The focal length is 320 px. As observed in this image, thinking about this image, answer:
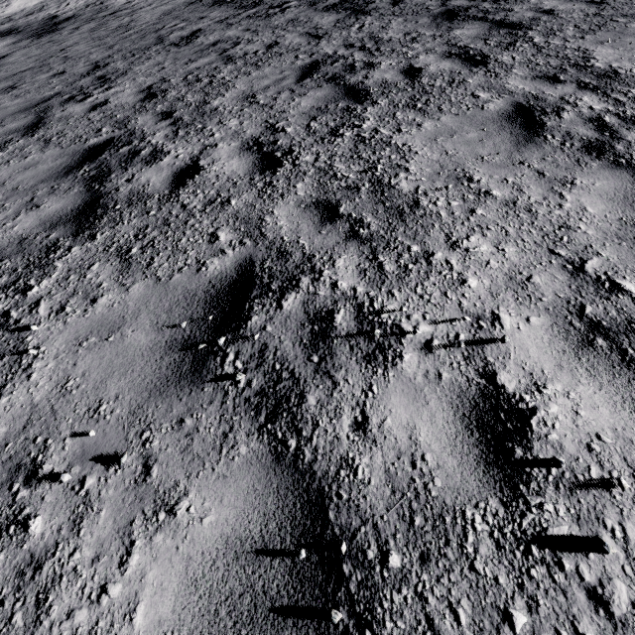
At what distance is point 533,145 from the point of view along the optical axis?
11.3ft

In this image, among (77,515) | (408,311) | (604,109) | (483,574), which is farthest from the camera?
(604,109)

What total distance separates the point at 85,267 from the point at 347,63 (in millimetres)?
5807

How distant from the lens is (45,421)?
2020 mm

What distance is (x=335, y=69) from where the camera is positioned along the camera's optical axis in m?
5.74

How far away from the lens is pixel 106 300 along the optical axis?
2656 millimetres

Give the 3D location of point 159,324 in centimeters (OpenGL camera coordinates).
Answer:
(-121, -6, -242)

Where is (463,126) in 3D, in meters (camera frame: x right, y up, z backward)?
(1.78, 2.32, -3.86)

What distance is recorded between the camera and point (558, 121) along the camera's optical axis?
3701 mm

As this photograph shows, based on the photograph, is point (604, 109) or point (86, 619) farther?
point (604, 109)

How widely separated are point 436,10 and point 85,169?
344 inches

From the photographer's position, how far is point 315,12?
30.1 feet

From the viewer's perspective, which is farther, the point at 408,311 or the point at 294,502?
the point at 408,311

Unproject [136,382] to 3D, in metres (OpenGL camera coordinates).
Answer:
(-1.21, -0.43, -2.12)

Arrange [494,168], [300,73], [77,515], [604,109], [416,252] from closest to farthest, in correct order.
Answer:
[77,515] < [416,252] < [494,168] < [604,109] < [300,73]

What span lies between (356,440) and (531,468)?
0.89m

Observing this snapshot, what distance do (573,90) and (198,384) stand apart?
5713mm

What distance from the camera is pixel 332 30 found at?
761 centimetres

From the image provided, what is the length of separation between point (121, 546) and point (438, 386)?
6.16 feet

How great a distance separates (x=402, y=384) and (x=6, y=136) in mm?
7948

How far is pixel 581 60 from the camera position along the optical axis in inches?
187

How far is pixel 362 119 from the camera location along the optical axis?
4.31 metres

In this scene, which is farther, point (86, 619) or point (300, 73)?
point (300, 73)
